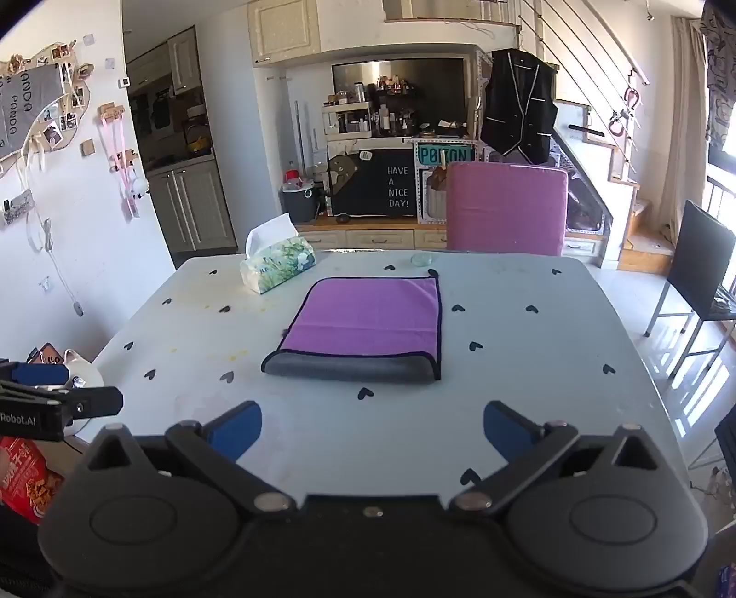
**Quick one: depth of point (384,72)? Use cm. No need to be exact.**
The depth is 203 cm.

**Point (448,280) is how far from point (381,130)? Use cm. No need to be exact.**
It's about 174 cm.

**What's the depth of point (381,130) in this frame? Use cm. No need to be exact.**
I'd say 205 cm.

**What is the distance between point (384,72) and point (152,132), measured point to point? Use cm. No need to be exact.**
Close to 232 cm.

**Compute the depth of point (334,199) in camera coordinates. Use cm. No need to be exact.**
Depth: 239 cm.

